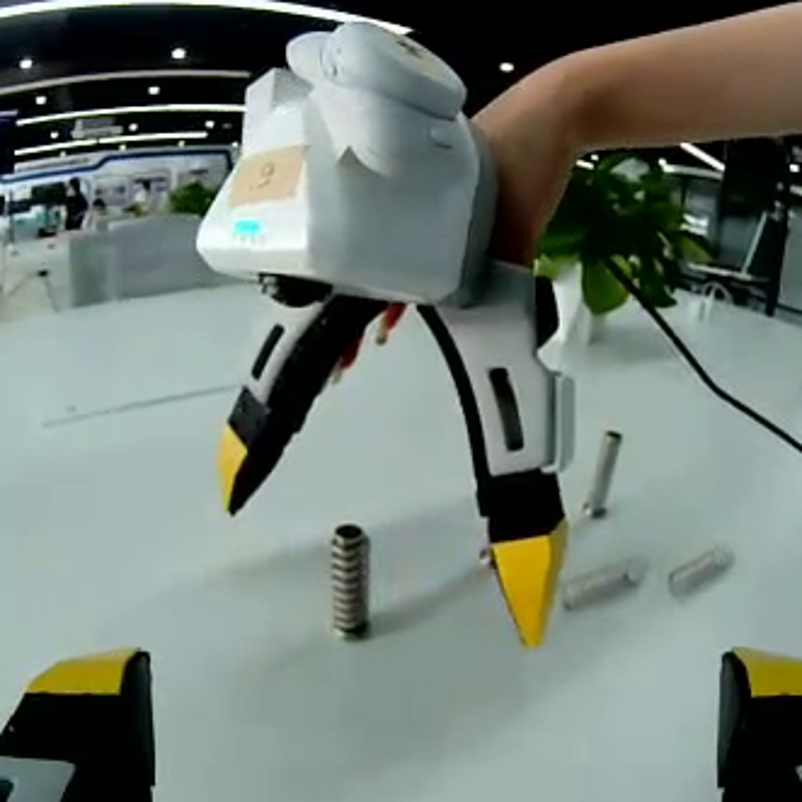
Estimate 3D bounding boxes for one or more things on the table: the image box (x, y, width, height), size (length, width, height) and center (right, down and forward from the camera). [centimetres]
1. silver metal cylinder: [330, 523, 41, 117], [1.6, 0.8, 5.7], [-2.2, 8.1, 20.8] cm

